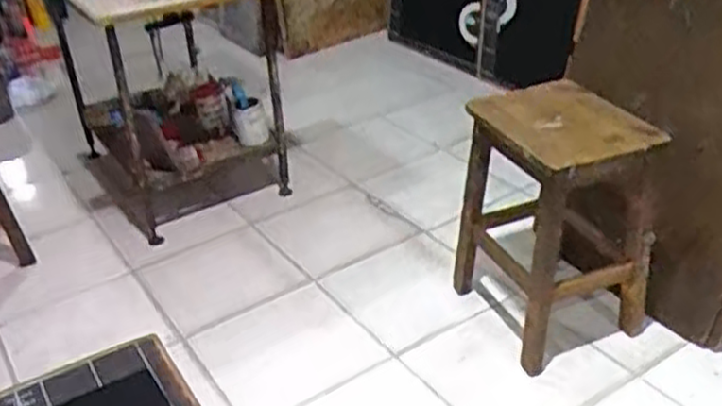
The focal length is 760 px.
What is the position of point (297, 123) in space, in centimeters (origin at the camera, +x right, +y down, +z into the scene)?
(-23.8, -29.8, 281.7)

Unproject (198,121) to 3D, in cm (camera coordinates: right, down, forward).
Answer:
(-56.0, -28.3, 261.3)

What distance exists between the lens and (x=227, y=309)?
2174 mm

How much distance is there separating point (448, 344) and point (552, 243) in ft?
1.450

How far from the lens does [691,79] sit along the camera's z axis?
1820 millimetres

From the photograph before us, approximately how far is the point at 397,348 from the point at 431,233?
52.6cm

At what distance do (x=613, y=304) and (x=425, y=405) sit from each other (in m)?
0.543

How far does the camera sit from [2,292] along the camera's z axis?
2.321 meters

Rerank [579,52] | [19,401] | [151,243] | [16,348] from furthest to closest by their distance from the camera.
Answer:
[151,243] → [16,348] → [579,52] → [19,401]

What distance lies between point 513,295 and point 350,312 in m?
0.460

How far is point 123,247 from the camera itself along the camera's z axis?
2.405 m

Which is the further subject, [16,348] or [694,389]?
[16,348]

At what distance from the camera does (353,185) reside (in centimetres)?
273.5

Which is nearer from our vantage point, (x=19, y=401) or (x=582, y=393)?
(x=19, y=401)

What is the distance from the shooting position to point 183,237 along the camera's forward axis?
2465mm

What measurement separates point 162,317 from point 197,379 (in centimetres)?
36.5

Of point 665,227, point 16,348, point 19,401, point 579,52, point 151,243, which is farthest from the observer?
point 151,243

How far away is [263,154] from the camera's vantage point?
2.629 meters

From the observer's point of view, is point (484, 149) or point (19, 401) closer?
point (19, 401)

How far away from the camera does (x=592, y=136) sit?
1.661m

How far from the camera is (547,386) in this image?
1.764 m

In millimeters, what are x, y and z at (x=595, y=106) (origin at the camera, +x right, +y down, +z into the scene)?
(514, -212, 1655)

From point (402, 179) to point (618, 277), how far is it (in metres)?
1.187
